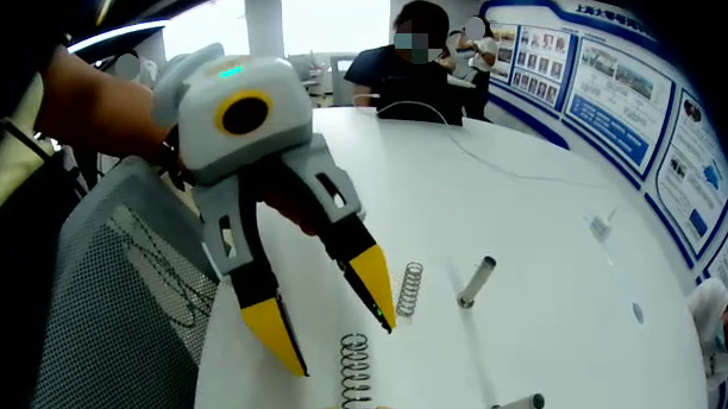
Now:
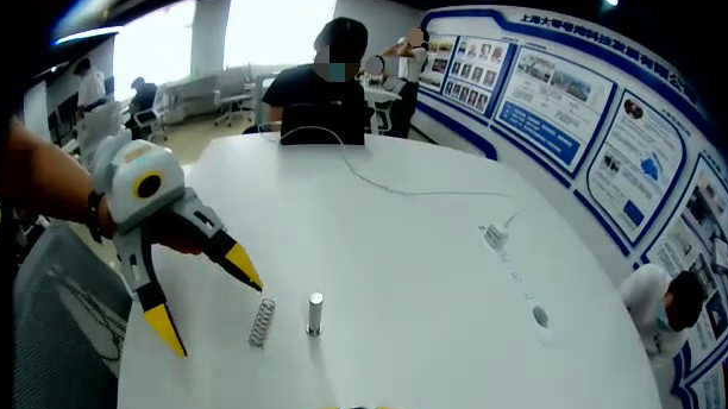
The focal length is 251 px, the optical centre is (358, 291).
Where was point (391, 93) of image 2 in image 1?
[464, 81]
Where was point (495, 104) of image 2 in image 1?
[564, 97]
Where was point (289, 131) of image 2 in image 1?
[387, 105]
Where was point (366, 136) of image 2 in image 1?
[463, 116]
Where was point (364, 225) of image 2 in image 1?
[489, 201]
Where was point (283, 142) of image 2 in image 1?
[381, 116]
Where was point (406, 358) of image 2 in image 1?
[548, 341]
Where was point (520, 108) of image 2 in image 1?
[589, 103]
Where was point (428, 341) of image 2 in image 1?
[564, 326]
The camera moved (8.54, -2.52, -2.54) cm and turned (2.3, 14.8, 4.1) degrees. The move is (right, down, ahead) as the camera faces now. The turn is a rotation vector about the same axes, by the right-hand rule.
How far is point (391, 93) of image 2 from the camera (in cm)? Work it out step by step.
Match in image 1: (464, 81)
Lens distortion: too large to triangulate
Depth by eye ≈ 170.9 cm
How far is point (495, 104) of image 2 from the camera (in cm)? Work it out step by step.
Match in image 1: (564, 97)
Lens distortion: too large to triangulate
Depth by eye ≈ 184.4 cm
